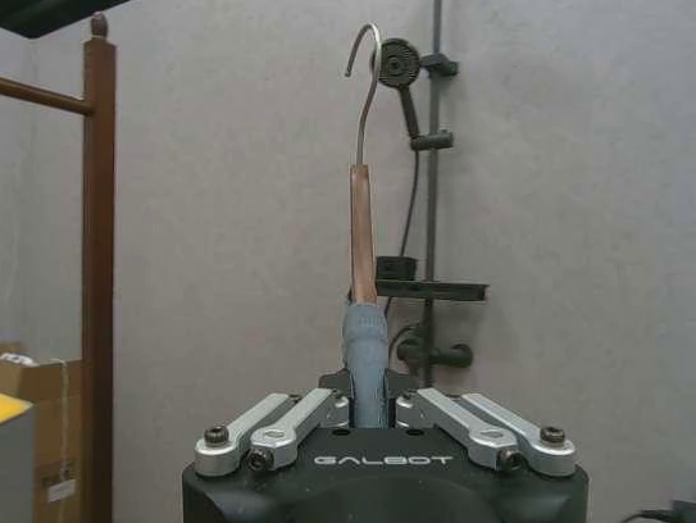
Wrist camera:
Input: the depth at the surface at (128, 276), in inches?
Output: 77.2 in or so.
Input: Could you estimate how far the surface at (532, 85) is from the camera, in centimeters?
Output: Estimated at 119.1 cm.
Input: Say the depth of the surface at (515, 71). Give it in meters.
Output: Close to 1.212 m.
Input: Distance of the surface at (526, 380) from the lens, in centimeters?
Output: 118.3 cm, roughly.
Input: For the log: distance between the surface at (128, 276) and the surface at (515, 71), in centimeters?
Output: About 155.7 cm, straight-line.
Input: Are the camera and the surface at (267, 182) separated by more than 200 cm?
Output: No
